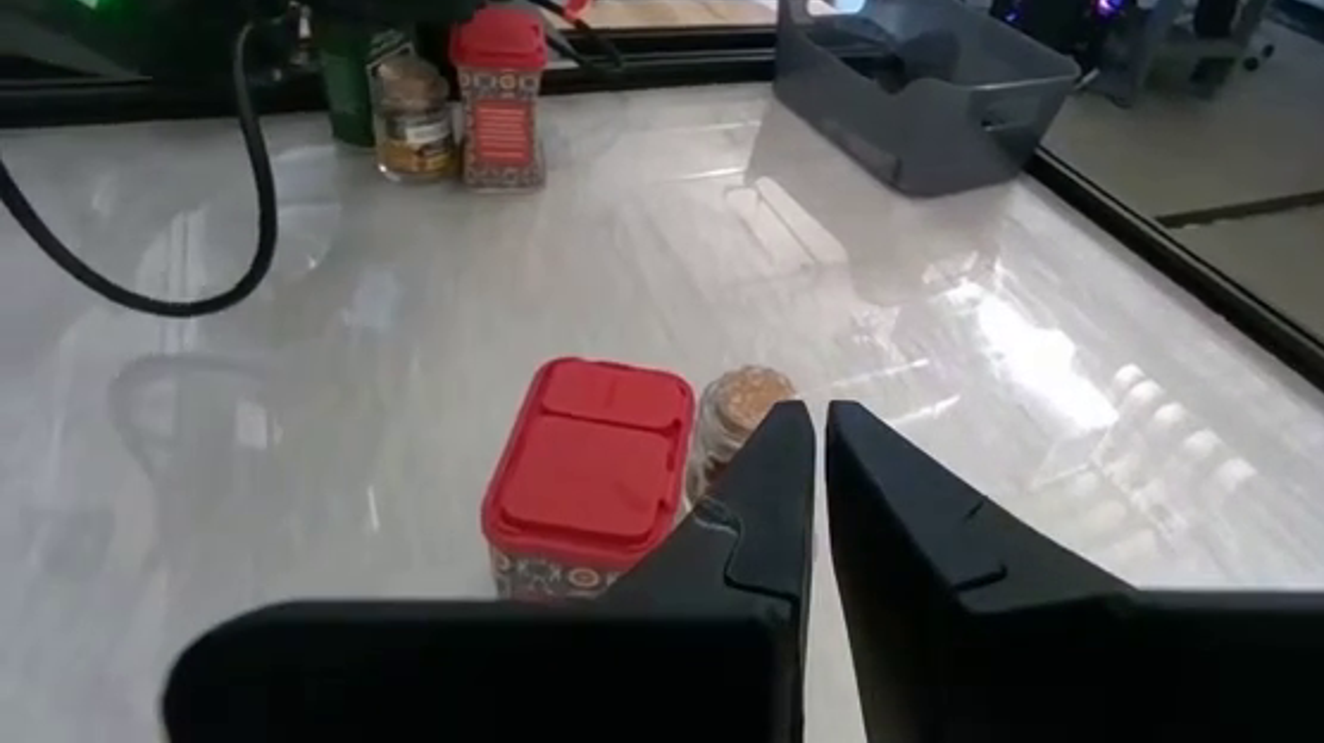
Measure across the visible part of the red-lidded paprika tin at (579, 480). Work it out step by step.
Physical size ≈ 4.9 cm
Edge pixels: (497, 468), (681, 496)
Size in pixels = sqrt((681 - 497)^2 + (496 - 468)^2) = 186 px
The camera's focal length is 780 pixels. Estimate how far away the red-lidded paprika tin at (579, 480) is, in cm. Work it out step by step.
Distance = focal length * physical size / size in pixels = 780 * 4.9 / 186 = 20.5 cm
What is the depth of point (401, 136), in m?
0.420
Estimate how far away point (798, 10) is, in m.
0.594
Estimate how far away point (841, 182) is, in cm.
52.6
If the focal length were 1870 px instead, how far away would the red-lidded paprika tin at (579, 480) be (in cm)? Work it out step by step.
Distance = focal length * physical size / size in pixels = 1870 * 4.9 / 186 = 49.3 cm
